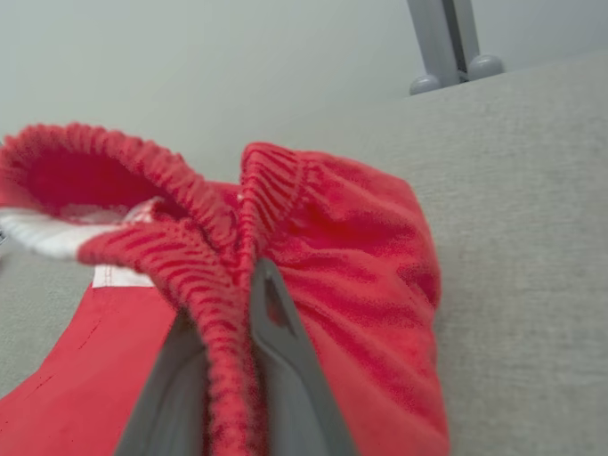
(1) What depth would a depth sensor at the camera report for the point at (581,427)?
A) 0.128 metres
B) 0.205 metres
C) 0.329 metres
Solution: A
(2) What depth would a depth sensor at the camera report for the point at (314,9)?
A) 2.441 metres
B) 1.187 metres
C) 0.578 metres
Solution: C
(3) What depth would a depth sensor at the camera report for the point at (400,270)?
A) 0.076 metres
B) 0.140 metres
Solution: B
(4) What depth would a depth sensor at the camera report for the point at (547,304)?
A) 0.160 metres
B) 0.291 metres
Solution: A
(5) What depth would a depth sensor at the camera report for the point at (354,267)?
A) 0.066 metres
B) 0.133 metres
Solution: B
